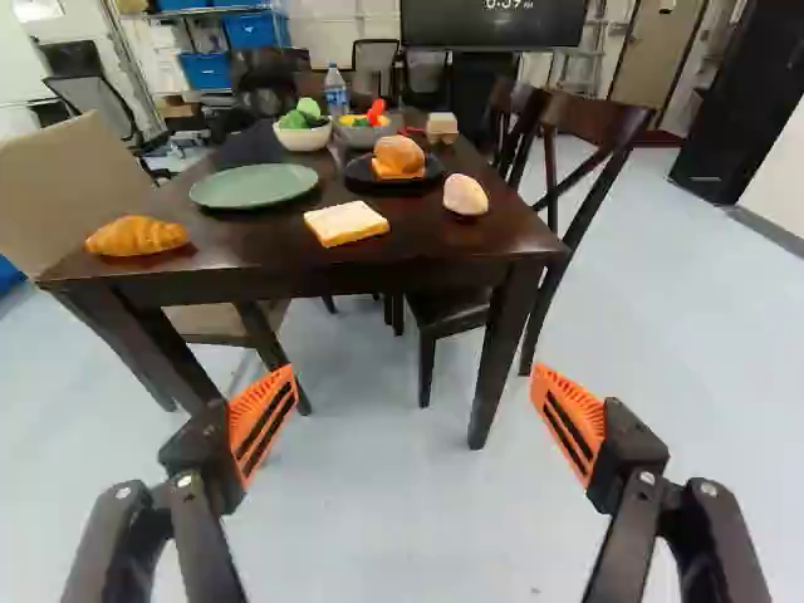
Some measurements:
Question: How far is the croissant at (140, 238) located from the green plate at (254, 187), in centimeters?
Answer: 27.7

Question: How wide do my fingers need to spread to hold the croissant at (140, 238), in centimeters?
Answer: 6.1

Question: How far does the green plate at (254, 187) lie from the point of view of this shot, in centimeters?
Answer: 65.1

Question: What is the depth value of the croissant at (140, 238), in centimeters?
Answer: 43.5

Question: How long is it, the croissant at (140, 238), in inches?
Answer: 5.8

